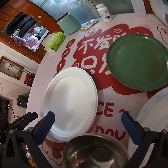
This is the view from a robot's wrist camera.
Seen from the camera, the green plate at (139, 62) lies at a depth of 6 inches.
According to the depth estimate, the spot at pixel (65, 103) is 9 inches from the camera.
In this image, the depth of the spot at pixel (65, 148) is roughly 4 inches.
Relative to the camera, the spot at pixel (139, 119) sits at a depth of 4 inches.
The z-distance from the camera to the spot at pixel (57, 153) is 7 inches.
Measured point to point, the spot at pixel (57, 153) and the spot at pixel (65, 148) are 6 inches apart.
